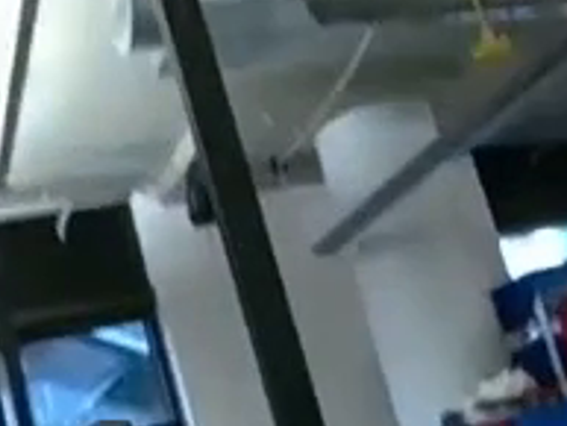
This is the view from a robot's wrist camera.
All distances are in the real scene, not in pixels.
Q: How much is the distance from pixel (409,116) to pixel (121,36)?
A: 152 centimetres.
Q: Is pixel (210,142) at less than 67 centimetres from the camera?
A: No.
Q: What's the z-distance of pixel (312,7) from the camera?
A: 321 centimetres.
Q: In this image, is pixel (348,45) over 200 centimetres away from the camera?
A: Yes.
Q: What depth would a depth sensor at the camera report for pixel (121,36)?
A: 309 centimetres.
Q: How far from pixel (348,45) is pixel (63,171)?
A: 131 centimetres.
